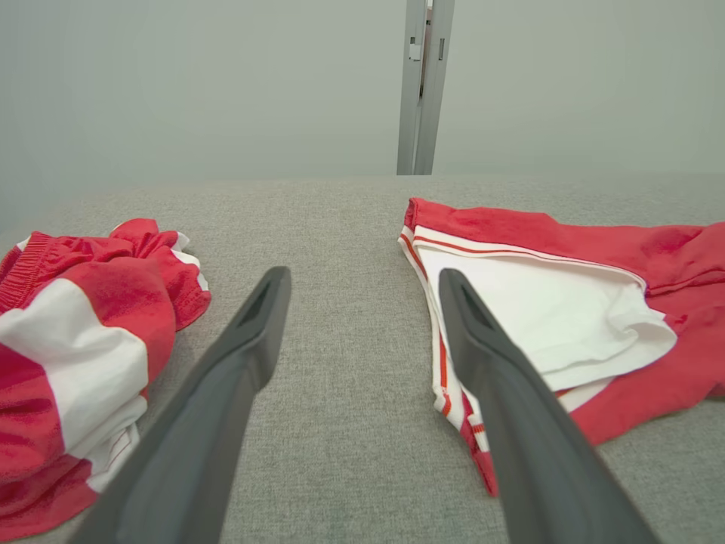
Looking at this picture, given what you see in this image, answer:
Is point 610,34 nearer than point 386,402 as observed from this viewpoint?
No

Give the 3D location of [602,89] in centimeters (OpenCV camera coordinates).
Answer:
(47.5, -36.2, 71.9)

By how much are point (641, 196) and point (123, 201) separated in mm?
607

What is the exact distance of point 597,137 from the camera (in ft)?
2.559

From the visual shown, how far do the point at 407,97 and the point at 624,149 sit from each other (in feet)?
1.645

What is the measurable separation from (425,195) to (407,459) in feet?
0.962

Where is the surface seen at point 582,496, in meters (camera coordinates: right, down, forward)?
(0.032, 0.033, 0.054)

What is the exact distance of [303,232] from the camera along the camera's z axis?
1.128 feet

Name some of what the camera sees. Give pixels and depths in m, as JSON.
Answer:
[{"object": "metal post", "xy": [422, 84], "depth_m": 0.691}]

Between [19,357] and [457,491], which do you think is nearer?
[19,357]

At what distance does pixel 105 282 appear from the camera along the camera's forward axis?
17.9cm

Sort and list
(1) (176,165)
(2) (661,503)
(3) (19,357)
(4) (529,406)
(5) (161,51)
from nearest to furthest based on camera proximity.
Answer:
(4) (529,406) → (3) (19,357) → (2) (661,503) → (5) (161,51) → (1) (176,165)

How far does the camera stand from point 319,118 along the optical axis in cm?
70.8

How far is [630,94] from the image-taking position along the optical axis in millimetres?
728

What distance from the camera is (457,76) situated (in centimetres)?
68.5

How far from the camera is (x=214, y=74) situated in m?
0.645

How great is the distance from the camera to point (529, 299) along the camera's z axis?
251mm

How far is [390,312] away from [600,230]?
20.4cm
